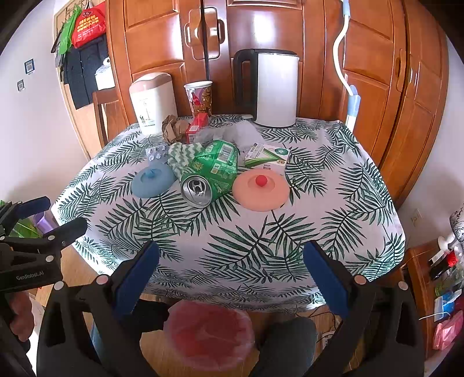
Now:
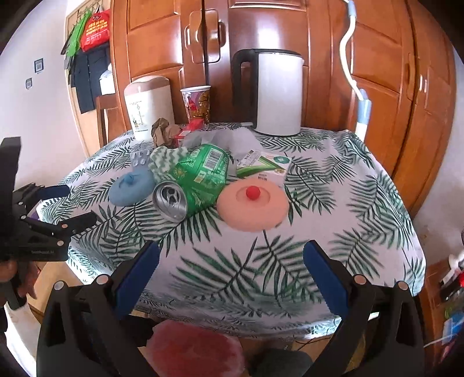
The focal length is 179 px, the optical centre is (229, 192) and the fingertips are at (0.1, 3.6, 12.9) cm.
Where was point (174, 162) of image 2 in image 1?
[190, 156]
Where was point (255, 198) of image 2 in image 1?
[263, 185]
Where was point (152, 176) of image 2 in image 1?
[171, 169]
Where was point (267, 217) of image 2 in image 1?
[273, 199]
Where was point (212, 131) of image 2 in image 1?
[221, 128]
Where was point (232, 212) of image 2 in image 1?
[246, 197]
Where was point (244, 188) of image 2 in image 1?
[253, 177]
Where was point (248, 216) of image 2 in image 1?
[259, 200]
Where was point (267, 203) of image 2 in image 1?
[272, 189]
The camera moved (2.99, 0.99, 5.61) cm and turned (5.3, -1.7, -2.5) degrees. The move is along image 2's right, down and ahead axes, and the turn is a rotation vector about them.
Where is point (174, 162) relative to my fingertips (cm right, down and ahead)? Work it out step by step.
Same point in image 1: (190, 156)
Lens distortion: too large to triangulate
Depth ≈ 28.6 cm
Right of the camera ≈ -9.3 cm
Down from the camera ≈ -5.1 cm
Offset = (right, down, depth) − fingertips = (-9.3, -5.1, 28.6) − (0.1, 3.6, 12.9) = (-9.4, -8.7, 15.7) cm
Between the fingers? no
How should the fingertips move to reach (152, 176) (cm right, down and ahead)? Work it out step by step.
Same point in image 1: (171, 169)
Lens distortion: too large to triangulate
Depth ≈ 29.0 cm
Right of the camera ≈ -13.4 cm
Down from the camera ≈ -2.8 cm
Offset = (right, down, depth) − fingertips = (-13.4, -2.8, 29.0) − (0.1, 3.6, 12.9) = (-13.5, -6.4, 16.1) cm
Between the fingers? no
